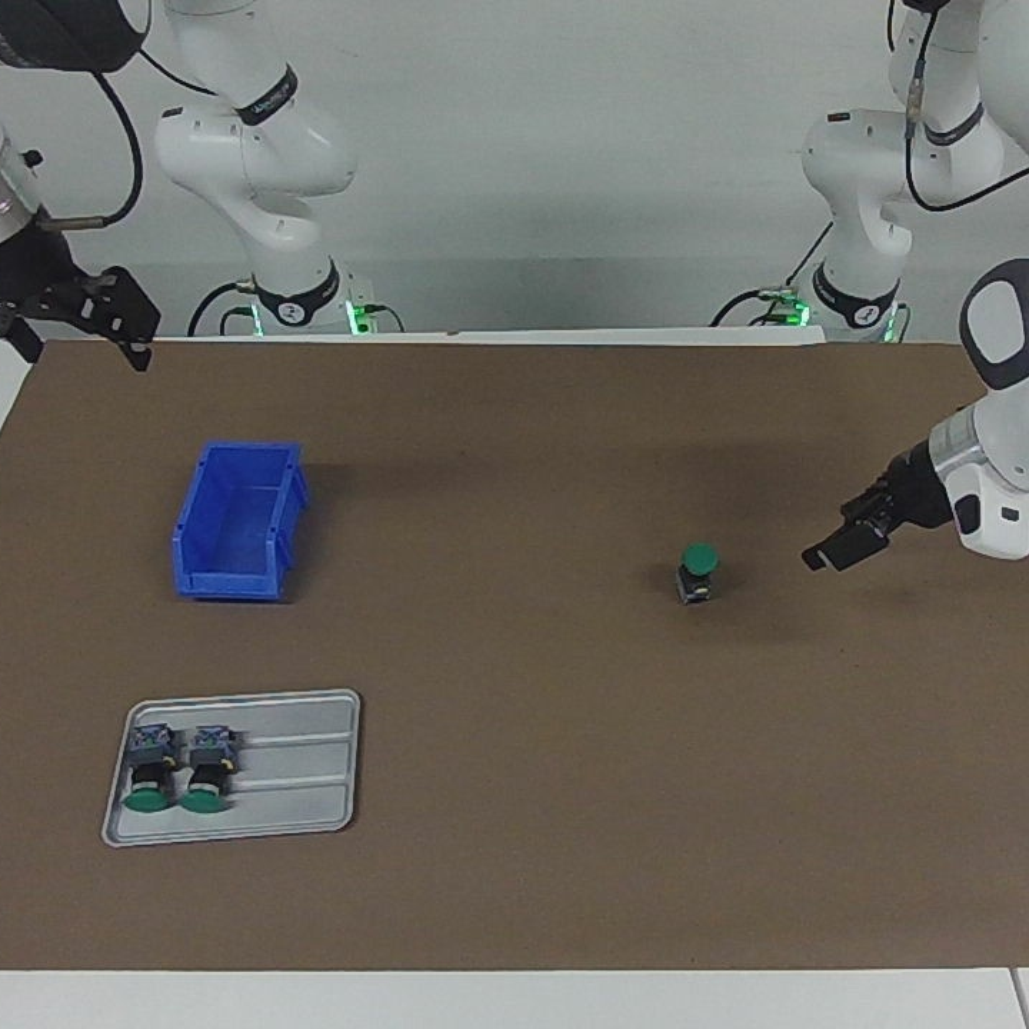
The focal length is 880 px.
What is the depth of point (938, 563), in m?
1.04
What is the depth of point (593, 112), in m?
1.62
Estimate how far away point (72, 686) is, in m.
0.93
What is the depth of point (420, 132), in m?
1.63
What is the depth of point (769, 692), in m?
0.94
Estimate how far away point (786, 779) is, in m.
0.89
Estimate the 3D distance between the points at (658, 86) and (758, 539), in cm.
96.7
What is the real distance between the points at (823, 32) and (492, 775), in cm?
136.3
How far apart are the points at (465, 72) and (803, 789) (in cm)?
132.1
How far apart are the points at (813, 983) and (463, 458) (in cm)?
69.4
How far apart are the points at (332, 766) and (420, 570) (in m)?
0.24
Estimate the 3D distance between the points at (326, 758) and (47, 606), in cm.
38.2
